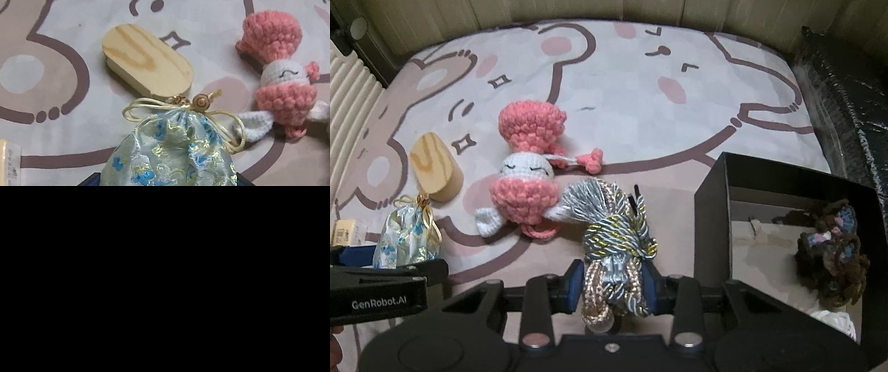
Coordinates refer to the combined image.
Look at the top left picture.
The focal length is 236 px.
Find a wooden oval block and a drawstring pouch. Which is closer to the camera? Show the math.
Wooden oval block: pixel (146, 65), depth ≈ 19.1 cm
Drawstring pouch: pixel (167, 175), depth ≈ 12.9 cm
Comparison: 12.9 < 19.1
Closer to the camera: drawstring pouch
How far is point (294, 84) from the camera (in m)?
0.167
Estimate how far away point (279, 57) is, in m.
0.187
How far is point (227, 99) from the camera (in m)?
0.208
